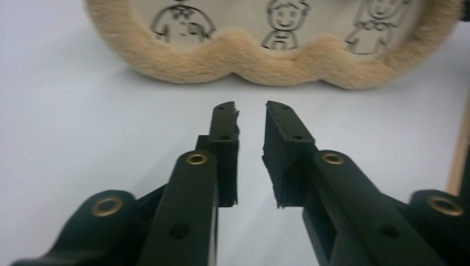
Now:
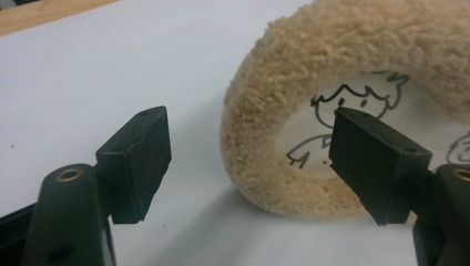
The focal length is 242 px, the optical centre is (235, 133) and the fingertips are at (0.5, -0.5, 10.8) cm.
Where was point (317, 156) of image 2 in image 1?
[177, 30]
